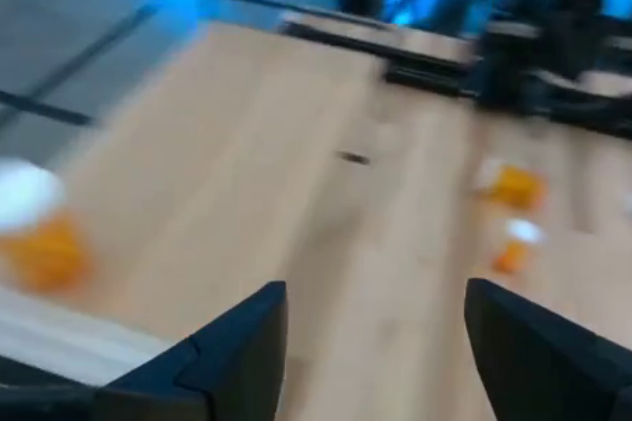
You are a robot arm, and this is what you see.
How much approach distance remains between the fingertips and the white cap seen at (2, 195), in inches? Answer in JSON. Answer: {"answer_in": 4.8}
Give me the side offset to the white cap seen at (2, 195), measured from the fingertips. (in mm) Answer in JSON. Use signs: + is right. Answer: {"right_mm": -181}
